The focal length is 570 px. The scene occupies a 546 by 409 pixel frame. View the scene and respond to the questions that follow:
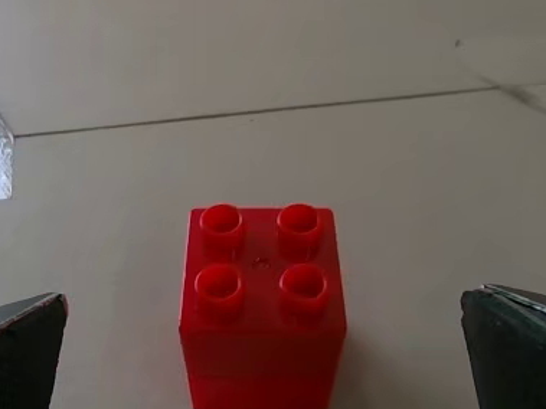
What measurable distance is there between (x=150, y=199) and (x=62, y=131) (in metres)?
0.050

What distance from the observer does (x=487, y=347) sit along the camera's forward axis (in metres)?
0.093

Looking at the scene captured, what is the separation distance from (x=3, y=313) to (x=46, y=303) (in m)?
0.011

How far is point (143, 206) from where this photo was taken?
0.179m

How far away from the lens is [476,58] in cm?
24.5

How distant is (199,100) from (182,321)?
0.417 ft

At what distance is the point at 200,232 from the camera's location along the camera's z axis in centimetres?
12.0

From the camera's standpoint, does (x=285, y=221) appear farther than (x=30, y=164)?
No

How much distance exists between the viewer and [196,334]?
109mm

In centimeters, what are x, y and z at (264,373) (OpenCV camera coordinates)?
(-0.2, 3.6, 11.8)

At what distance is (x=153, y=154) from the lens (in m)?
0.197

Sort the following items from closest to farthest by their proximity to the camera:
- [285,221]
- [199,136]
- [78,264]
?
[285,221], [78,264], [199,136]

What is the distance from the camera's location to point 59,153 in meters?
0.195

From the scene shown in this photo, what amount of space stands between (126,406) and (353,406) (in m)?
0.053

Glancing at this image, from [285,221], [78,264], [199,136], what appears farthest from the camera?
[199,136]

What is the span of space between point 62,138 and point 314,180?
9.1 centimetres

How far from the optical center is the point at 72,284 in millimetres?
156

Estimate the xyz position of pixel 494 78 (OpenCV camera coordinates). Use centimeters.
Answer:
(8.6, -4.9, 23.5)

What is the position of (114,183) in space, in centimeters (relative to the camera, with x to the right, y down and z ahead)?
(-5.2, -0.7, 18.6)

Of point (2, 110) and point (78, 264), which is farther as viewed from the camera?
point (2, 110)

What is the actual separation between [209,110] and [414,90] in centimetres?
7.9

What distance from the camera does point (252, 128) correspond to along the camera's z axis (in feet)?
0.684
